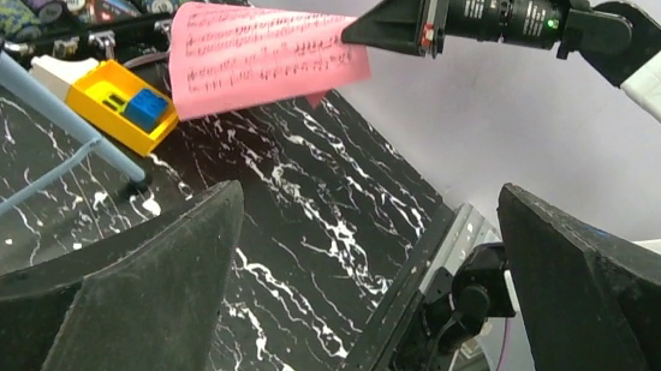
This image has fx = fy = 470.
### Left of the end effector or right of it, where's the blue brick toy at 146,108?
left

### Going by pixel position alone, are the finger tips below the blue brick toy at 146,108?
yes

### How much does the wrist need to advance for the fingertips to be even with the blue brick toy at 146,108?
~262 mm

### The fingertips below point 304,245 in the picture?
no

